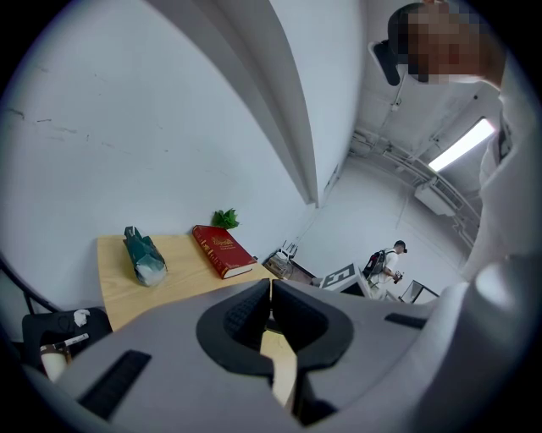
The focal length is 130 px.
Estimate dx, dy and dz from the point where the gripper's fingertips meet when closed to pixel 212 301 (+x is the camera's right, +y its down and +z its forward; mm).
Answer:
(-45, 0, -42)

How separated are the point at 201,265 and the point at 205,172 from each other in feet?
1.15

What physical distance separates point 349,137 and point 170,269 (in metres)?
2.78

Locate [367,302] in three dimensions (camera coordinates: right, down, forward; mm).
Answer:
(59, 52, 58)

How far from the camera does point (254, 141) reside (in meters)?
0.56

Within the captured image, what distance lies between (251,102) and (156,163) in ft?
1.38

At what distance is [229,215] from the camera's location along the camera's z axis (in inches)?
26.67

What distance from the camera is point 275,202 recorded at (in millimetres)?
1146

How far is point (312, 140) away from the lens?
68.0 centimetres

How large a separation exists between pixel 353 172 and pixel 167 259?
3611 mm

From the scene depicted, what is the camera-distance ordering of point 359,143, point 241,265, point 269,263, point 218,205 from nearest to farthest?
point 241,265 → point 218,205 → point 269,263 → point 359,143

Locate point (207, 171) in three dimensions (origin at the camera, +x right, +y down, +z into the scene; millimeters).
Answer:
(-249, -178, 453)

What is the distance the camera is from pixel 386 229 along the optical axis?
2283 mm

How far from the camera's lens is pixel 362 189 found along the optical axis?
8.587 feet

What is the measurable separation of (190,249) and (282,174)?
2.657 ft

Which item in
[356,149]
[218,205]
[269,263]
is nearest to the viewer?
[218,205]

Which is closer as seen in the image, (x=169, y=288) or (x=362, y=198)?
(x=169, y=288)

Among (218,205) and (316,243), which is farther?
(316,243)

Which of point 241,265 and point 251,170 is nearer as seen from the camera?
point 241,265

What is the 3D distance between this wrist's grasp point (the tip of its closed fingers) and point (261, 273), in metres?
0.52

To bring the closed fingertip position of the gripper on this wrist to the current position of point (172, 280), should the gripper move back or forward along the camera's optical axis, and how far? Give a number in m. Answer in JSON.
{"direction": "forward", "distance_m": 0.173}

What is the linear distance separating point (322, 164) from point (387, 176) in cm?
276.4

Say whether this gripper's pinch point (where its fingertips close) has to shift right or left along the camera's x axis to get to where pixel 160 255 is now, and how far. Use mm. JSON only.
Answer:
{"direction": "left", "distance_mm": 311}

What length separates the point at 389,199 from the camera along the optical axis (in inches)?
92.70

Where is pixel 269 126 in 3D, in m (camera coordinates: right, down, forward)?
(-0.007, -0.464, 0.576)

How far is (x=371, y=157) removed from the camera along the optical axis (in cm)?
246.7

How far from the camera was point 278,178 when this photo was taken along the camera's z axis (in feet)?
3.12
